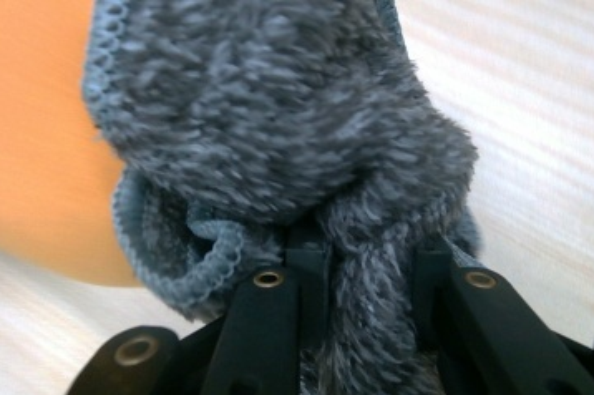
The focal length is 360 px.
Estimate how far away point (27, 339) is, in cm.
14.3
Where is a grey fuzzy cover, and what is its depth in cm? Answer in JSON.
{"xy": [287, 117], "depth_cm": 7.3}
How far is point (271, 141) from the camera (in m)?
0.073
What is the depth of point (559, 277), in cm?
14.2
